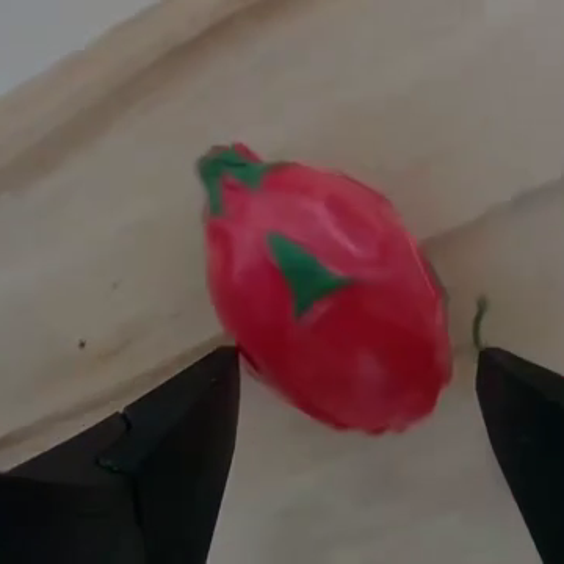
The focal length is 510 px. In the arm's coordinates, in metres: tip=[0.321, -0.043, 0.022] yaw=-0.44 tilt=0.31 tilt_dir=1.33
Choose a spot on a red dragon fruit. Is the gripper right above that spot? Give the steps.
Red dragon fruit: pixel (329, 307)
Going straight down, the gripper lands at: (360, 375)
Error right in the picture ≈ -0.006 m
Error up in the picture ≈ 0.016 m
Picture right, in the arm's axes = (cos(yaw), sin(yaw)) = (cos(-0.44), sin(-0.44)) = (0.905, -0.426)
Picture up, in the arm's axes = (-sin(yaw), cos(yaw)) = (0.426, 0.905)
Move = error right × picture right + error up × picture up = -0.006 × (0.905, -0.426) + 0.016 × (0.426, 0.905) = (0.001, 0.017) m
Goal = tip + move = (0.321, -0.043) + (0.001, 0.017) = (0.322, -0.026) m
Length of the move = √(0.001² + 0.017²) = 0.017 m
Lined up (within 0.02 m)? 0.017 < 0.02, so yes
